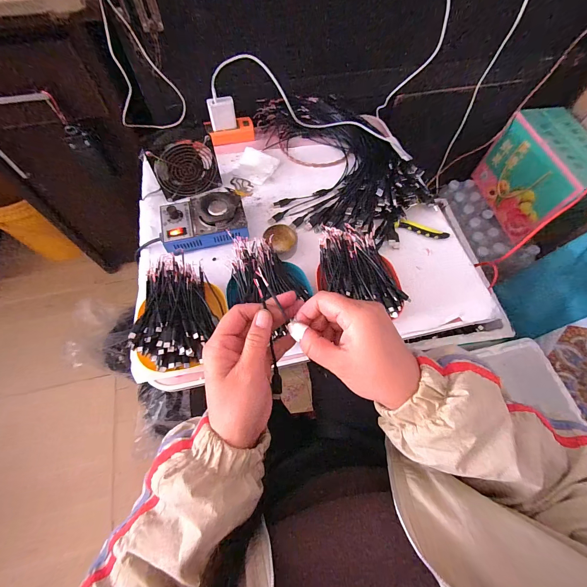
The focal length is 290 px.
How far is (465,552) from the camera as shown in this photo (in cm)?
18.7

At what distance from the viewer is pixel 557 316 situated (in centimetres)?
72.4

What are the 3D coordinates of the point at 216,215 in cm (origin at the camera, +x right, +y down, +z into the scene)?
(-13.8, -14.0, 51.5)

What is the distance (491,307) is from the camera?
1.642 feet

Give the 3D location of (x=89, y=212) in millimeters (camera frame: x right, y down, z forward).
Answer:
(-636, -251, 898)

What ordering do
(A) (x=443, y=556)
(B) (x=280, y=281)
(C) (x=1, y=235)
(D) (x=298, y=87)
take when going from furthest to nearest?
(C) (x=1, y=235) > (D) (x=298, y=87) > (B) (x=280, y=281) > (A) (x=443, y=556)

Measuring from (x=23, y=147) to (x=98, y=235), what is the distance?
312 mm

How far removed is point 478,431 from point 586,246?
681mm

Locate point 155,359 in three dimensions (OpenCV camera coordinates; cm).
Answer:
(-19.5, 9.2, 40.6)

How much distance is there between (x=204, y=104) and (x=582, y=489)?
0.795m

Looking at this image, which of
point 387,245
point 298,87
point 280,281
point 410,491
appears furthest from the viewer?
point 298,87

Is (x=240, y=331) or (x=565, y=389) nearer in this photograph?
(x=240, y=331)

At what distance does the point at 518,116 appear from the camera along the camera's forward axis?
837 mm

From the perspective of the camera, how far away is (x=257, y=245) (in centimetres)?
48.7

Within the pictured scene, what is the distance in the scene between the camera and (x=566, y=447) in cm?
26.2

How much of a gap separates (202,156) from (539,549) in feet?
2.178

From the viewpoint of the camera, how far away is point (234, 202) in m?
0.527

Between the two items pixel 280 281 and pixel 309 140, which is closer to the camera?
pixel 280 281

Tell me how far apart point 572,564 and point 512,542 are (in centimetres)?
2.8

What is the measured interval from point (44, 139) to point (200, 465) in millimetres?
882

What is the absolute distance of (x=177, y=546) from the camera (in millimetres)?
223

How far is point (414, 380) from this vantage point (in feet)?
0.764

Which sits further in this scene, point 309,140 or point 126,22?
point 309,140
